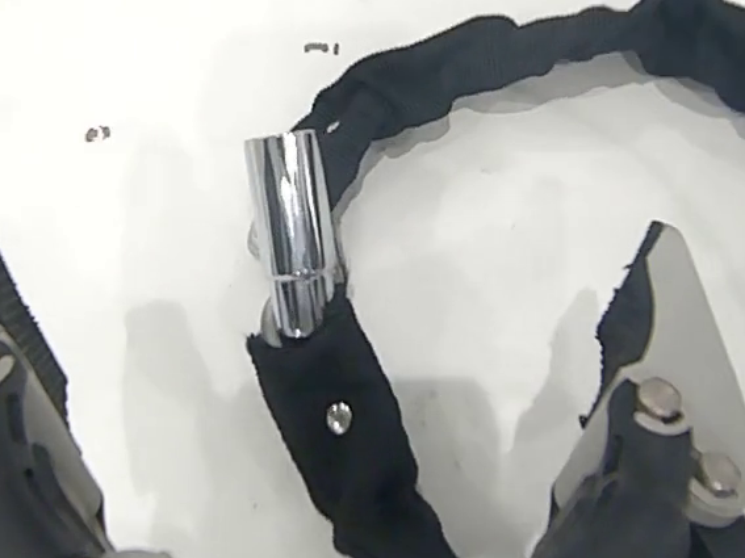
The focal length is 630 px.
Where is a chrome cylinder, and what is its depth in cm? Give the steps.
Position in the image: (294, 229)
Edges: (272, 136), (311, 334)
Apparent size = sqrt((311 - 272)^2 + (334 - 136)^2) = 202 px
True size ≈ 4.7 cm
Distance = focal length * true size / apparent size = 630 * 4.7 / 202 = 14.7 cm
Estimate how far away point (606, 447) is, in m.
0.079
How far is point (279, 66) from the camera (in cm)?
20.4
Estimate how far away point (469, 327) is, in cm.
16.2
